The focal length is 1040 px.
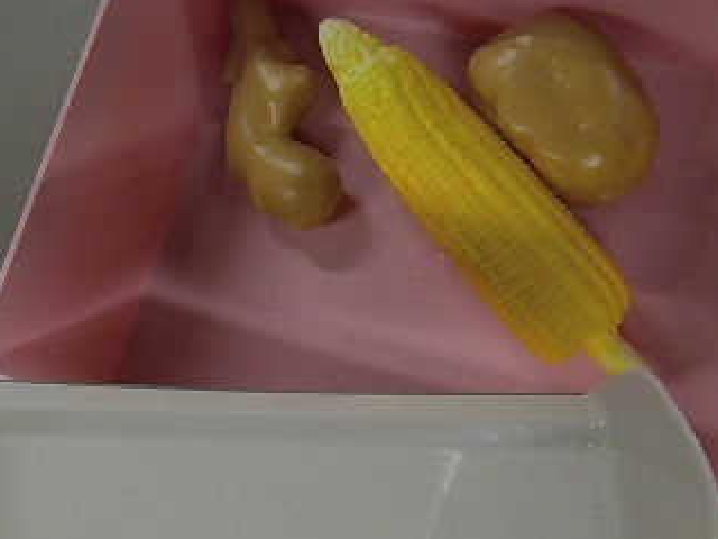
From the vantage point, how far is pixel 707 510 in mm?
226

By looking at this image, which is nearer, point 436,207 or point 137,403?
point 137,403

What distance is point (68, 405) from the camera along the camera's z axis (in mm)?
263

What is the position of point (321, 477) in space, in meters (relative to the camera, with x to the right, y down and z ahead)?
(-0.009, 0.051, 0.256)

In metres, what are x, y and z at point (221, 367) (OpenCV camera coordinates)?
(-0.068, 0.048, 0.510)

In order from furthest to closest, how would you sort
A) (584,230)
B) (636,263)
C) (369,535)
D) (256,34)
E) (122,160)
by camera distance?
(256,34)
(122,160)
(636,263)
(584,230)
(369,535)

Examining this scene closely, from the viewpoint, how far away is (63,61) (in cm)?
59.7

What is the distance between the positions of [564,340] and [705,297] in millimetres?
66

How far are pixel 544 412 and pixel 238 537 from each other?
0.09m

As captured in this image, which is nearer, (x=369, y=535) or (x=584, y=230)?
(x=369, y=535)

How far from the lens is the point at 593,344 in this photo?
0.43 m

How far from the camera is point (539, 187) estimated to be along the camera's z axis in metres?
0.45

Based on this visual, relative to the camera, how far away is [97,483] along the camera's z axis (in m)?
0.25

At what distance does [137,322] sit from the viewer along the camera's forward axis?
53.1cm

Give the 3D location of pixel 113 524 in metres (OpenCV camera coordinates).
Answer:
(-0.059, 0.061, 0.244)

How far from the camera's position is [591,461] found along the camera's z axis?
0.865 ft

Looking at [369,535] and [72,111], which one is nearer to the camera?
[369,535]

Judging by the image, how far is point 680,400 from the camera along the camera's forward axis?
0.45 metres

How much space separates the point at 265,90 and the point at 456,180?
0.12m

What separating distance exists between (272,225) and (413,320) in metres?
0.09

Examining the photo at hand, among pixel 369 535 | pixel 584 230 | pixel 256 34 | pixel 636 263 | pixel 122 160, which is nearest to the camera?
pixel 369 535

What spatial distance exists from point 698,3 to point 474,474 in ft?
0.85

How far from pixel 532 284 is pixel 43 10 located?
0.35 m
